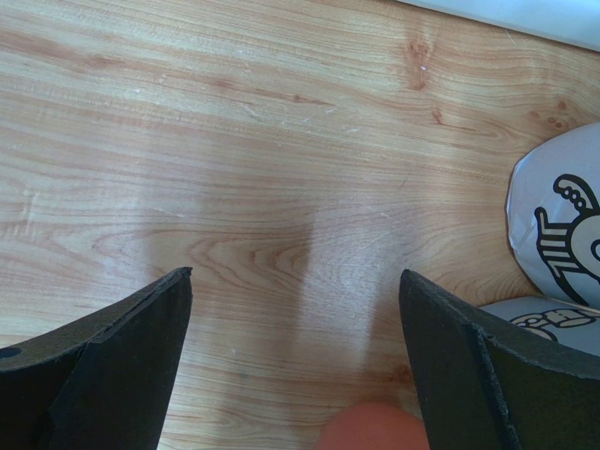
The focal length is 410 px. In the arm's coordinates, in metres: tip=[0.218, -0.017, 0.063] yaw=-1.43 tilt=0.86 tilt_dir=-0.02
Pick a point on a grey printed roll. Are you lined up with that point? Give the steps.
Grey printed roll: pixel (595, 244)
Where the gripper would land if it went straight down: (275, 263)
Offset right in the image ≈ 0.131 m
Offset up in the image ≈ 0.013 m
Image right, in the arm's axes = (cos(yaw), sin(yaw)) = (cos(-1.43), sin(-1.43)) = (0.140, -0.990)
Image up, in the arm's axes = (-sin(yaw), cos(yaw)) = (0.990, 0.140)
Move = offset right × image right + offset up × image up = 0.131 × (0.140, -0.990) + 0.013 × (0.990, 0.140) = (0.031, -0.128) m
New position = tip + move = (0.218, -0.017) + (0.031, -0.128) = (0.249, -0.145) m
Distance to move = √(0.031² + (-0.128)²) = 0.132 m
Lined up (within 0.02 m)? 0.132 ≥ 0.02, so no
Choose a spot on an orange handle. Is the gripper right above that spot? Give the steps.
Orange handle: pixel (370, 429)
Where the gripper would land if it went straight down: (275, 263)
Offset right in the image ≈ 0.046 m
Offset up in the image ≈ -0.082 m
Image right, in the arm's axes = (cos(yaw), sin(yaw)) = (cos(-1.43), sin(-1.43)) = (0.140, -0.990)
Image up, in the arm's axes = (-sin(yaw), cos(yaw)) = (0.990, 0.140)
Move = offset right × image right + offset up × image up = 0.046 × (0.140, -0.990) + (-0.082) × (0.990, 0.140) = (-0.075, -0.057) m
New position = tip + move = (0.218, -0.017) + (-0.075, -0.057) = (0.143, -0.074) m
Distance to move = √((-0.075)² + (-0.057)²) = 0.094 m
Lined up (within 0.02 m)? 0.094 ≥ 0.02, so no
